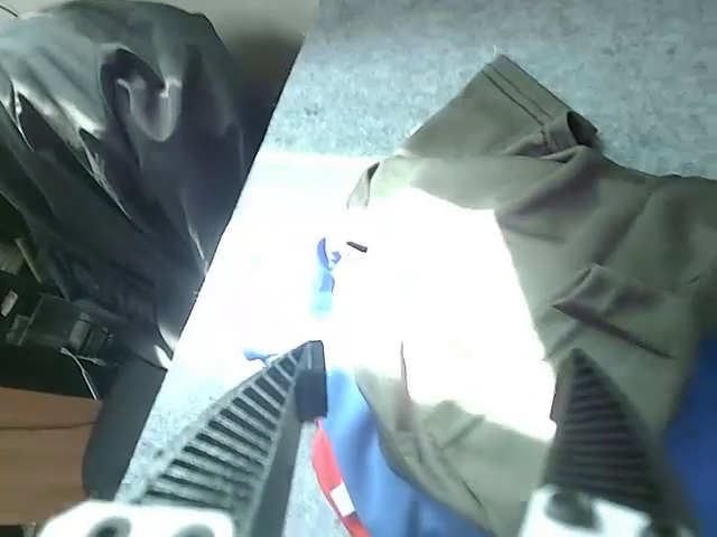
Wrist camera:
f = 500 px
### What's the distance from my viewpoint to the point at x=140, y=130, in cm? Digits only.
46.8

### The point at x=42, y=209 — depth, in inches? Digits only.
29.3

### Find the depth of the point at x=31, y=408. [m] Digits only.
1.281

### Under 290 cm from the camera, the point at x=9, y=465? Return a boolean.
true

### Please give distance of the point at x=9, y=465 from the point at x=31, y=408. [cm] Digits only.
14.0

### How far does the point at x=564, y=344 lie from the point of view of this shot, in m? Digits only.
0.211

